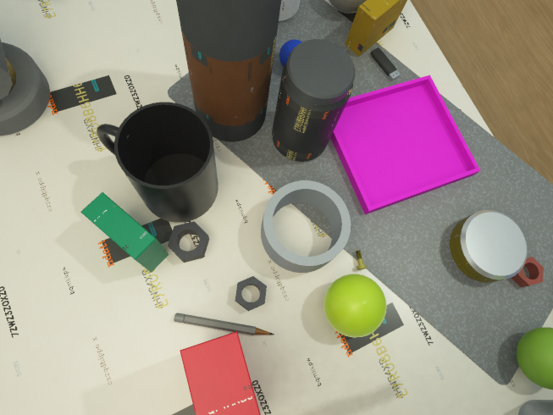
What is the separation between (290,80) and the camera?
0.385 meters

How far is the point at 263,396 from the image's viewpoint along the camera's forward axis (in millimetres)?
428

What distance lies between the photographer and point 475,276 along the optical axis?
471mm

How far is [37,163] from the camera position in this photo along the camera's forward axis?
19.00 inches

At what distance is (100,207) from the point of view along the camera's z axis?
1.295ft

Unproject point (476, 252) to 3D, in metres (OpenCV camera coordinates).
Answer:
(0.232, 0.053, 0.461)

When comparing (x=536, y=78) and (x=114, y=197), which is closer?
(x=114, y=197)

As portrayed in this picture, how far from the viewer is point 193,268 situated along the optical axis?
462 millimetres

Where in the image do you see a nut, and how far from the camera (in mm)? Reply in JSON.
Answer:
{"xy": [533, 273], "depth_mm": 489}

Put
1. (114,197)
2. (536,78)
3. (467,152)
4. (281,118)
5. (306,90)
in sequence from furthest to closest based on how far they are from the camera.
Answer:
(536,78) → (467,152) → (114,197) → (281,118) → (306,90)

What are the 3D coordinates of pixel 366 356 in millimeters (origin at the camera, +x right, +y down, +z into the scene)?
(101, 167, 450)

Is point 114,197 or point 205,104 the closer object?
point 205,104

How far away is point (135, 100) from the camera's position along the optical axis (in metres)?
0.518

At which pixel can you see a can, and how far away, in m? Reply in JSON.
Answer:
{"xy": [488, 246], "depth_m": 0.465}

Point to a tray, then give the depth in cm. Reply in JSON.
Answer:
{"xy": [400, 144], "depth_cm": 53.2}

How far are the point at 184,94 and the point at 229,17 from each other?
0.225 meters

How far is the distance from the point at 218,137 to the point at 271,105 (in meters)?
0.084

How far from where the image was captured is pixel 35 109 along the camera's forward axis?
482 mm

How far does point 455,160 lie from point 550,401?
0.298 metres

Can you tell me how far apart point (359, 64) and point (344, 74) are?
0.201 m
